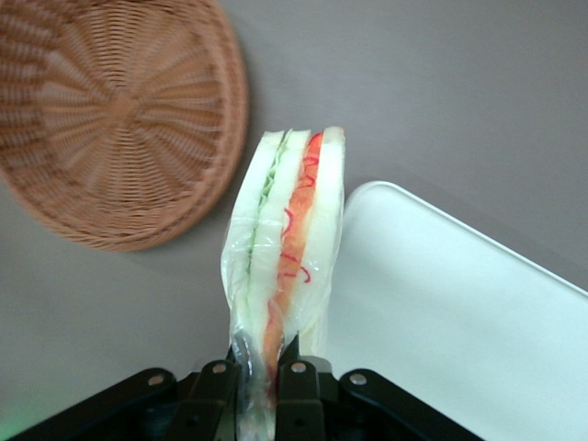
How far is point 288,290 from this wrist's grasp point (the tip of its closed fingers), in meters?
0.034

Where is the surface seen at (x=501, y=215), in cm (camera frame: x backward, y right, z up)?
(-35.7, 20.6, 1.0)

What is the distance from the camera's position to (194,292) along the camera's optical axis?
1.382ft

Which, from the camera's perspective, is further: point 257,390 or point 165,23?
point 165,23

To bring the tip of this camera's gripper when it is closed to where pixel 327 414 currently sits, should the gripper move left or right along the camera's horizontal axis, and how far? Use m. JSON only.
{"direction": "right", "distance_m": 0.021}

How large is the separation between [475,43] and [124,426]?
39.6cm

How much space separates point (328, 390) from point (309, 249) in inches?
2.31

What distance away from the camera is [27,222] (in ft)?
1.438

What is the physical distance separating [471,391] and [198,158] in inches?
15.41

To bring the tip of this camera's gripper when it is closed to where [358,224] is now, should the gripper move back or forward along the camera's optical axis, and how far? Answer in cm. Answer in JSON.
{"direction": "forward", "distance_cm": 21.5}

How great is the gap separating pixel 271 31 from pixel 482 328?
1.247 ft

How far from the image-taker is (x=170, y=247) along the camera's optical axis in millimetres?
415

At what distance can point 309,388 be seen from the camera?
10.5 centimetres

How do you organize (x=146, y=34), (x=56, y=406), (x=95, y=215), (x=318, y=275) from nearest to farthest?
(x=318, y=275) < (x=146, y=34) < (x=95, y=215) < (x=56, y=406)

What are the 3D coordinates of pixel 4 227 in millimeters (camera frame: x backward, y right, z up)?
(-444, -366, -3)

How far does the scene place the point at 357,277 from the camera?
0.388 m

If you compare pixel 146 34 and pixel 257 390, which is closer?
pixel 257 390

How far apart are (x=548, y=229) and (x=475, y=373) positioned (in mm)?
171

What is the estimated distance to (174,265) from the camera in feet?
1.374

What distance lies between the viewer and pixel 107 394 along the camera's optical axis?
0.102 meters

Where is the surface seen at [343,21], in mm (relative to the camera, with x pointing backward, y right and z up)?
(-350, 46, 201)

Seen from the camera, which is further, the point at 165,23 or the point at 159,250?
the point at 159,250

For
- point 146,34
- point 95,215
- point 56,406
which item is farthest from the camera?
point 56,406

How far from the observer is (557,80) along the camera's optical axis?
1.087ft

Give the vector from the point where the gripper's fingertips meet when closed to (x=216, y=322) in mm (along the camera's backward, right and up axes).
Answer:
(-260, -83, -63)

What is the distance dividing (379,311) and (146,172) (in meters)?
0.298

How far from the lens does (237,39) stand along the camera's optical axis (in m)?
0.366
